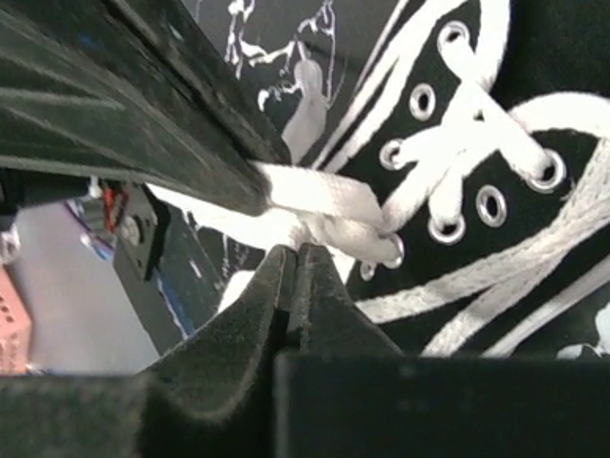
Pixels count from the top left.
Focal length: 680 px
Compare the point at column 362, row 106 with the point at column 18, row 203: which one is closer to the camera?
point at column 362, row 106
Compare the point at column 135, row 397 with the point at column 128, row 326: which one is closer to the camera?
point at column 135, row 397
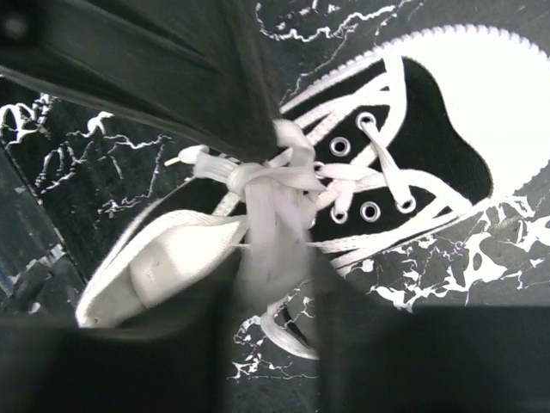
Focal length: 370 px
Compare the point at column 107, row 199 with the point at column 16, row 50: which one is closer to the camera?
point at column 16, row 50
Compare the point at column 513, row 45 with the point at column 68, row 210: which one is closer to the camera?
point at column 513, row 45
